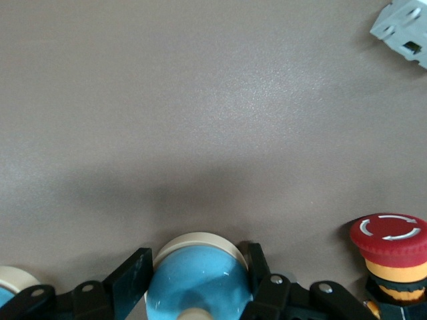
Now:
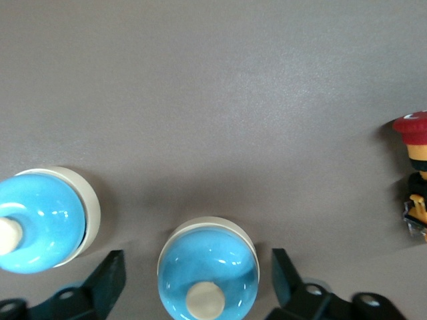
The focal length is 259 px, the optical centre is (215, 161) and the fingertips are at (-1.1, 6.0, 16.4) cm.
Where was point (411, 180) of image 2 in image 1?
[368, 286]
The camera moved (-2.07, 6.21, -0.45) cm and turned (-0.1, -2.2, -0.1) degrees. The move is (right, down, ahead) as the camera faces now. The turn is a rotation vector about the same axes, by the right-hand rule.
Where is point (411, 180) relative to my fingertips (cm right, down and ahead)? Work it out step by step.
Match in image 1: (368, 286)
Lens distortion: small
With the camera's turn undone = (368, 286) rotated by (0.1, 2.2, 0.1) degrees = (381, 289)
Shift in y = 289 - 180 = 109 px
Pixels from centre = 289 - 161 = 128 px
Depth = (focal length · move down - pixels from centre · move ahead) / shift = (259 · 6.21 - 128 · (-0.45)) / 109 = (1608.39 - (-57.6)) / 109 = 1665.99 / 109 = 15.3 cm
Right of the camera = (x - centre x) · depth / focal length = (411 - 215) · 15.3 / 259 = 11.6 cm
Down from the camera = (y - centre y) · depth / focal length = (180 - 161) · 15.3 / 259 = 1.1 cm
Offset = (right, down, depth) - fingertips = (11.6, 1.1, 15.3) - (-1.1, 6.0, 16.4) = (12.7, -4.9, -1.1) cm
Is that point where the fingertips would close? no
